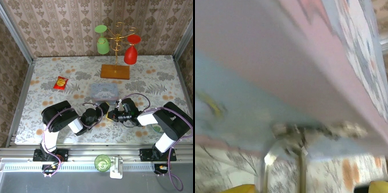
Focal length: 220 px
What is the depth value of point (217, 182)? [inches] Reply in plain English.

That's 4.1 inches.

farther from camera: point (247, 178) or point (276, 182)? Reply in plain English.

Point (276, 182), by depth.

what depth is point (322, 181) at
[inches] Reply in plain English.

Roughly 7.9 inches.

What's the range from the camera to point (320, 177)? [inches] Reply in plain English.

It's roughly 7.8 inches from the lens.

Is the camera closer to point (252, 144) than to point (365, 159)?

Yes

